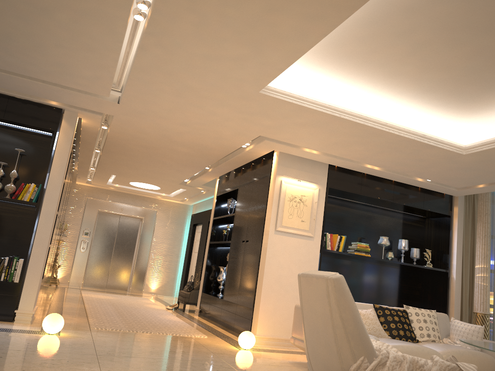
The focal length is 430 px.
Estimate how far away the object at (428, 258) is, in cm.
706.8
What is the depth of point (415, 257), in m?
7.21
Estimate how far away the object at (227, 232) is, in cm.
804.6
